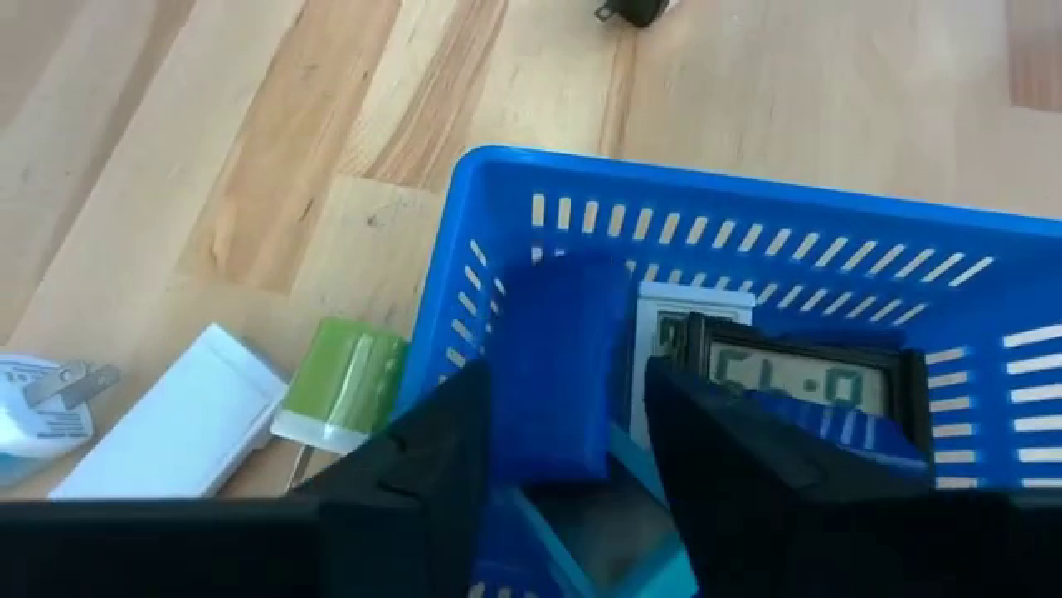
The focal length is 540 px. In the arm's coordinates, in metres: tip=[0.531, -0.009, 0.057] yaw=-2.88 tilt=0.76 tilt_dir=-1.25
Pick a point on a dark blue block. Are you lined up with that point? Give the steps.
Dark blue block: pixel (571, 359)
Spot straight below the gripper: (576, 409)
Offset right in the image ≈ -0.001 m
Offset up in the image ≈ 0.013 m
Image right, in the arm's axes = (cos(yaw), sin(yaw)) = (cos(-2.88), sin(-2.88)) = (-0.966, -0.259)
Image up, in the arm's axes = (-sin(yaw), cos(yaw)) = (0.259, -0.966)
Move = offset right · image right + offset up · image up = -0.001 · (-0.966, -0.259) + 0.013 · (0.259, -0.966) = (0.004, -0.012) m
Goal = tip + move = (0.531, -0.009) + (0.004, -0.012) = (0.535, -0.021) m
Length of the move = √(0.004² + (-0.012)²) = 0.013 m
Lined up (within 0.02 m)? 0.013 < 0.02, so yes
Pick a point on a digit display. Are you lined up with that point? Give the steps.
Digit display: pixel (780, 381)
Spot straight below the gripper: (576, 409)
Offset right in the image ≈ 0.054 m
Offset up in the image ≈ 0.008 m
Image right, in the arm's axes = (cos(yaw), sin(yaw)) = (cos(-2.88), sin(-2.88)) = (-0.966, -0.259)
Image up, in the arm's axes = (-sin(yaw), cos(yaw)) = (0.259, -0.966)
Move = offset right · image right + offset up · image up = 0.054 · (-0.966, -0.259) + 0.008 · (0.259, -0.966) = (-0.050, -0.022) m
Goal = tip + move = (0.531, -0.009) + (-0.050, -0.022) = (0.481, -0.031) m
Length of the move = √((-0.050)² + (-0.022)²) = 0.055 m
Lined up (within 0.02 m)? 0.055 ≥ 0.02, so no
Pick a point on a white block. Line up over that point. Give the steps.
White block: pixel (175, 434)
Spot straight below the gripper: (576, 409)
Offset right in the image ≈ -0.114 m
Offset up in the image ≈ -0.004 m
Image right, in the arm's axes = (cos(yaw), sin(yaw)) = (cos(-2.88), sin(-2.88)) = (-0.966, -0.259)
Image up, in the arm's axes = (-sin(yaw), cos(yaw)) = (0.259, -0.966)
Move = offset right · image right + offset up · image up = -0.114 · (-0.966, -0.259) + (-0.004) · (0.259, -0.966) = (0.109, 0.033) m
Goal = tip + move = (0.531, -0.009) + (0.109, 0.033) = (0.640, 0.024) m
Length of the move = √(0.109² + 0.033²) = 0.114 m
Lined up already (within 0.02 m)? 0.114 ≥ 0.02, so no
